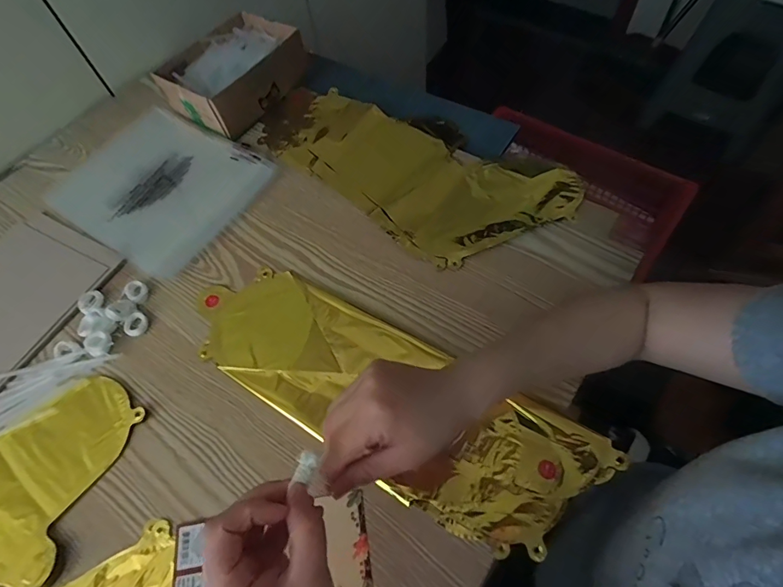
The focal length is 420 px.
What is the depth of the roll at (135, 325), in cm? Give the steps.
Edge pixels: (122, 324), (148, 324)
True span ≈ 2.9 cm
Span in pixels = 148 − 122 = 26 px
Distance from the camera = focal length × true span / span in pixels = 420 × 2.9 / 26 = 46.8 cm
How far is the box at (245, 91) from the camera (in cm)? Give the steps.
Edge pixels: (177, 112), (298, 30)
True span ≈ 21.4 cm
Span in pixels = √((298 − 177)² + (112 − 30)²) = 146 px
Distance from the camera = focal length × true span / span in pixels = 420 × 21.4 / 146 = 61.6 cm
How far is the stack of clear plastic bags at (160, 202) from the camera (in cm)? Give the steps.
Edge pixels: (46, 203), (275, 166)
True span ≈ 30.8 cm
Span in pixels = √((275 − 46)² + (203 − 166)²) = 232 px
Distance from the camera = focal length × true span / span in pixels = 420 × 30.8 / 232 = 55.8 cm
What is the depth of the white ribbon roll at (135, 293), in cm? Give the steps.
Edge pixels: (125, 285), (147, 298)
True span ≈ 2.9 cm
Span in pixels = √((147 − 125)² + (298 − 285)²) = 26 px
Distance from the camera = focal length × true span / span in pixels = 420 × 2.9 / 26 = 46.8 cm
